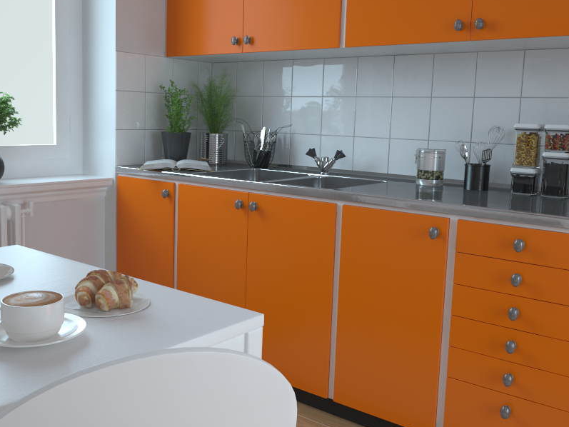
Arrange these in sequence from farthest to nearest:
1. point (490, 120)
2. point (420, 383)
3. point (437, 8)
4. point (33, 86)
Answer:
point (33, 86), point (490, 120), point (437, 8), point (420, 383)

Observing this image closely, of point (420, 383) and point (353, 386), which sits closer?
point (420, 383)

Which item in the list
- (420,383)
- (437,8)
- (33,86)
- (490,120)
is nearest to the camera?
(420,383)

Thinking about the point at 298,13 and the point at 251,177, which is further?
the point at 251,177

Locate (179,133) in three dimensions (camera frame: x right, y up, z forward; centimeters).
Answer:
(-51, 39, 307)

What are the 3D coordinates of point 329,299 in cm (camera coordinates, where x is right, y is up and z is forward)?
(17, -32, 237)

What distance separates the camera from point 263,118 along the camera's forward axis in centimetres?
332

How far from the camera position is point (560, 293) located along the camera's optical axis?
6.19ft

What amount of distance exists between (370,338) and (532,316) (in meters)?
0.57

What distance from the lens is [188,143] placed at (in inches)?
123

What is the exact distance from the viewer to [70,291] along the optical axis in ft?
4.04

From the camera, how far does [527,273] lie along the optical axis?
6.35 ft

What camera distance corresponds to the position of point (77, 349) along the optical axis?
939mm

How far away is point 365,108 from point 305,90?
0.36 meters

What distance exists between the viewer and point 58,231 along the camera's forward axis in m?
2.93

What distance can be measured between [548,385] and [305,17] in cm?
168

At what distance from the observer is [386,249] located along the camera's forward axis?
7.25ft

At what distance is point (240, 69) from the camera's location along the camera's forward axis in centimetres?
338

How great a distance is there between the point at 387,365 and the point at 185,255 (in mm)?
1034

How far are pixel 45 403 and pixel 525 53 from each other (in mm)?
2362

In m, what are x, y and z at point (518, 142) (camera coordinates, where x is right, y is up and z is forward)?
(0.86, 0.26, 2.36)

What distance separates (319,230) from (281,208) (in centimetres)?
19

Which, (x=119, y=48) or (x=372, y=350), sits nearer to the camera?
(x=372, y=350)
